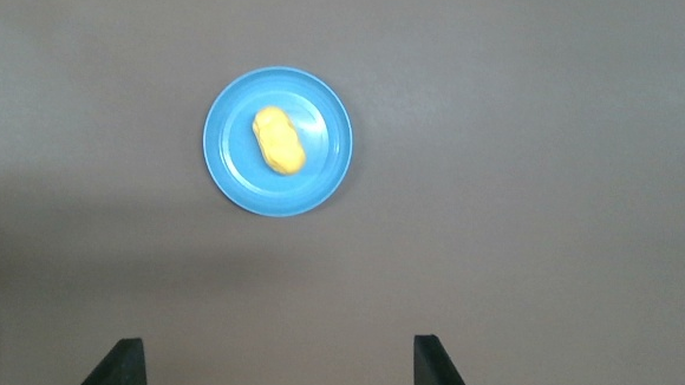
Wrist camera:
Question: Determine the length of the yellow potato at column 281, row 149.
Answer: about 9.1 cm

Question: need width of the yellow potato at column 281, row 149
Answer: about 5.1 cm

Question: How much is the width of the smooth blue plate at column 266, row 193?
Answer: about 19.7 cm

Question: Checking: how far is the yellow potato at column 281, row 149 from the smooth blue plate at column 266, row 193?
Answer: about 7.8 cm

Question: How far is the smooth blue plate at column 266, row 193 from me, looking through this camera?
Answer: about 62.1 cm

